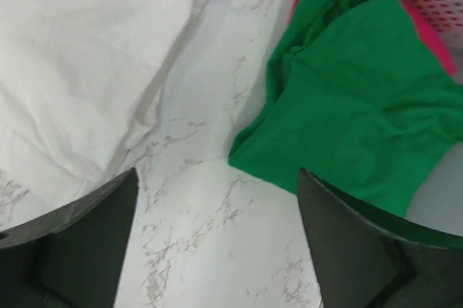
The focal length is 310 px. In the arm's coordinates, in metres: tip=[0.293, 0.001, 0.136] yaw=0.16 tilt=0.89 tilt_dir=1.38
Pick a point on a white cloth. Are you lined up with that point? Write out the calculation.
White cloth: pixel (76, 25)
Where the gripper would land if lowered vertically: (160, 154)
Offset right in the picture ≈ -0.063 m
Offset up in the picture ≈ 0.095 m
Picture right, in the arm's axes = (cos(yaw), sin(yaw)) = (cos(0.16), sin(0.16)) = (0.987, 0.159)
Picture up, in the arm's axes = (-sin(yaw), cos(yaw)) = (-0.159, 0.987)
Move = offset right * picture right + offset up * picture up = -0.063 * (0.987, 0.159) + 0.095 * (-0.159, 0.987) = (-0.077, 0.084) m
Target = tip + move = (0.293, 0.001) + (-0.077, 0.084) = (0.216, 0.085) m
Distance to move = sqrt((-0.077)^2 + 0.084^2) = 0.114 m
Lined up (within 0.02 m)? 0.114 >= 0.02, so no
